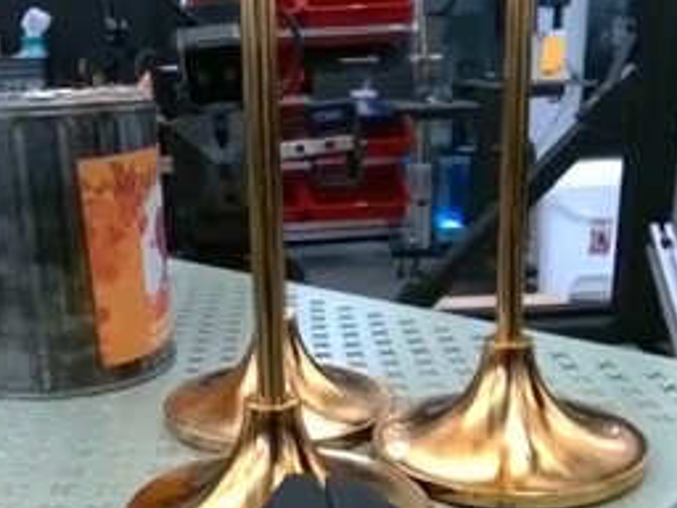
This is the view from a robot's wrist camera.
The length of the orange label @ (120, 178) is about 6.4 cm.
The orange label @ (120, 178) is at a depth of 26.4 cm.
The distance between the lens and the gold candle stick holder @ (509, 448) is 19.8 cm.
